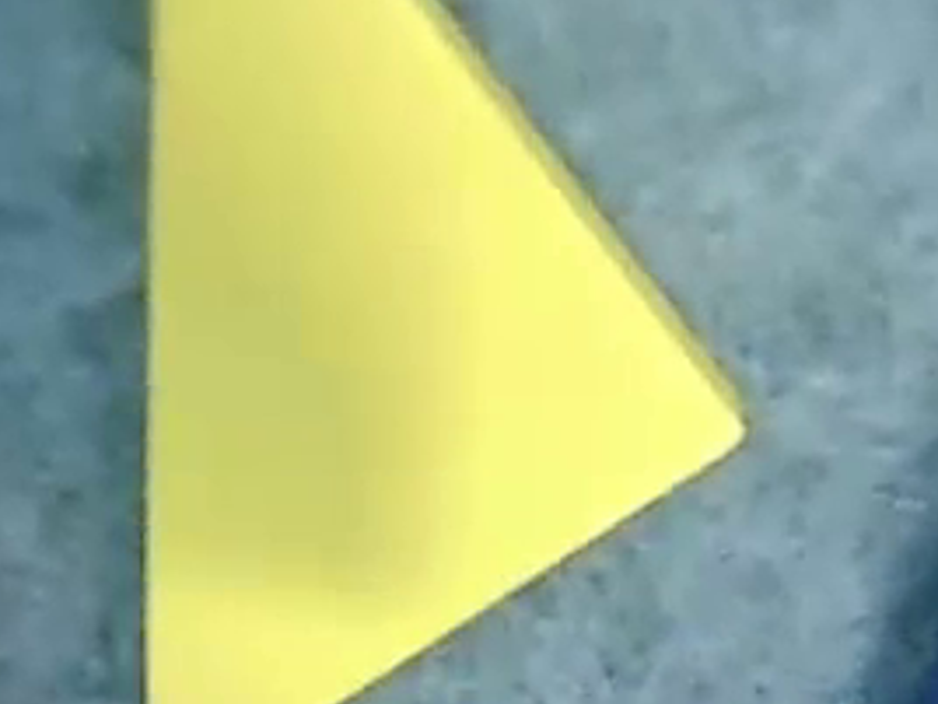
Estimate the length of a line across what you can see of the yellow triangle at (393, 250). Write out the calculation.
True span ≈ 3.7 cm
Endpoints: (152, 250), (624, 250)
Span in the image = 624 - 152 = 472 px
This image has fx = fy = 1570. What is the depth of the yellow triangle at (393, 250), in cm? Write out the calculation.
Depth = focal length * true span / span in the image = 1570 * 3.7 / 472 = 12.3 cm
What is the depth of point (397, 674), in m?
0.15
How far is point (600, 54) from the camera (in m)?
0.12
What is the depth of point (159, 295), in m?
0.12
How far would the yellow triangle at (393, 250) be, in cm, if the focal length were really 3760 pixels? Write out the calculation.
Depth = focal length * true span / span in the image = 3760 * 3.7 / 472 = 29.5 cm
